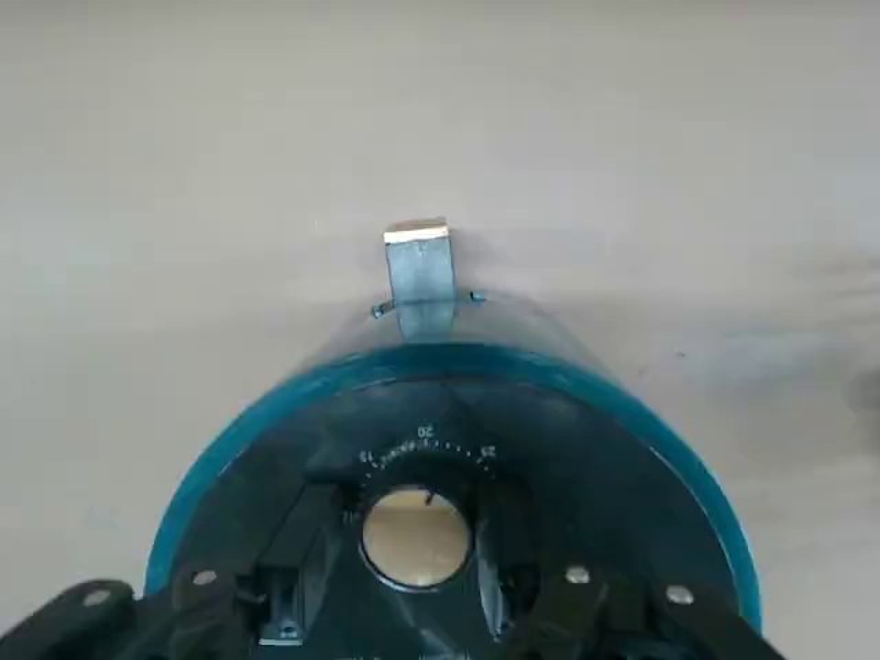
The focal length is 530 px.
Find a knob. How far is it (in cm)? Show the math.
Position in the image: (415, 534)
Endpoints: (381, 497), (448, 576)
Apparent span = √((448 − 381)² + (576 − 497)²) = 104 px
Actual span ≈ 2.9 cm
Depth = focal length × actual span ÷ apparent span = 530 × 2.9 ÷ 104 = 14.8 cm
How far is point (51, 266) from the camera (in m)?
0.43
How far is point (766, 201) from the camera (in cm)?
40.8
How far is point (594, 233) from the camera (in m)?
0.41
